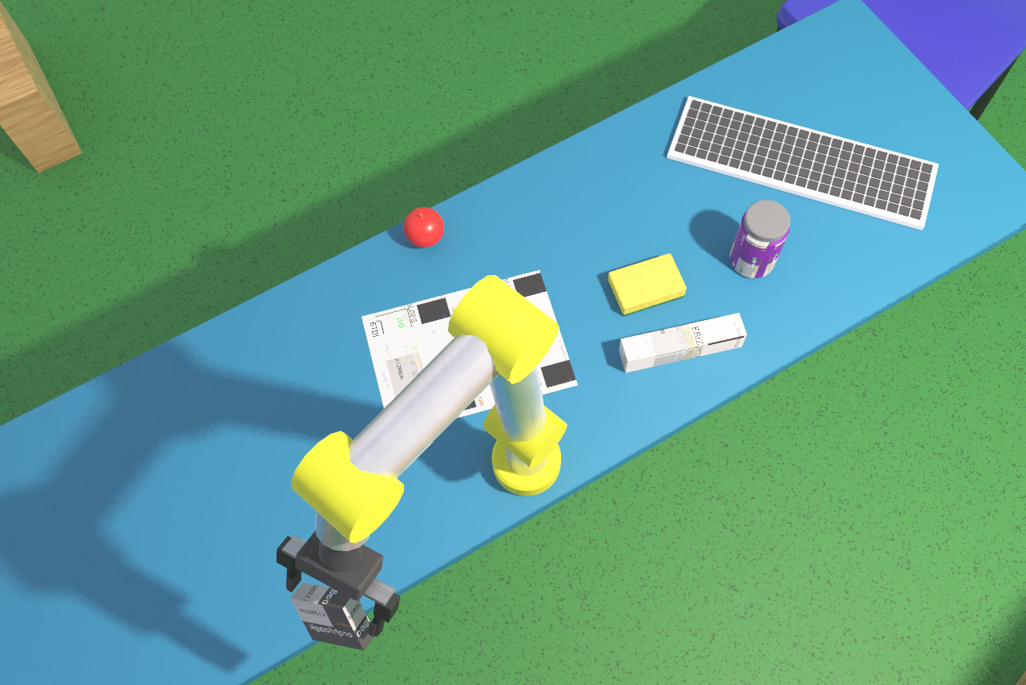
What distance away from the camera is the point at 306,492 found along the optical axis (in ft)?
3.31

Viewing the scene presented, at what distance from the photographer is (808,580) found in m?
2.11

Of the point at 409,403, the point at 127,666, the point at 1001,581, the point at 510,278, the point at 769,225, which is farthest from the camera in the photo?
the point at 1001,581

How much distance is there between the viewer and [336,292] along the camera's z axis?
1.64 meters

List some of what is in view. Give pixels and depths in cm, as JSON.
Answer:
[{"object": "keyboard", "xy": [805, 162], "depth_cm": 170.3}, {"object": "sponge", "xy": [646, 285], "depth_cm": 160.0}]

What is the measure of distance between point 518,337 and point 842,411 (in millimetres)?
1474

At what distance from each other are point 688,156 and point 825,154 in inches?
9.02

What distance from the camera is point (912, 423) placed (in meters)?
2.25

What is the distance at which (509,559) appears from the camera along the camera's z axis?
2148 mm

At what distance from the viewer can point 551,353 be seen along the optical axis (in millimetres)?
1589

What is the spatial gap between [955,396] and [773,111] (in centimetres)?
90.3

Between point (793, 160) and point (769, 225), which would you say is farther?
point (793, 160)

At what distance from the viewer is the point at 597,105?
8.618ft

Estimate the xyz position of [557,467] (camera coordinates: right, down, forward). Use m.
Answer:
(0.065, 0.182, 1.478)

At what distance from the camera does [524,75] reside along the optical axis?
105.21 inches

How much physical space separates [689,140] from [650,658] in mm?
1038

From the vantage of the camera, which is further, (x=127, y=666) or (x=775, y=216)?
(x=775, y=216)

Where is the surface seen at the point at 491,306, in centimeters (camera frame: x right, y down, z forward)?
(-2.1, -3.5, 100.8)
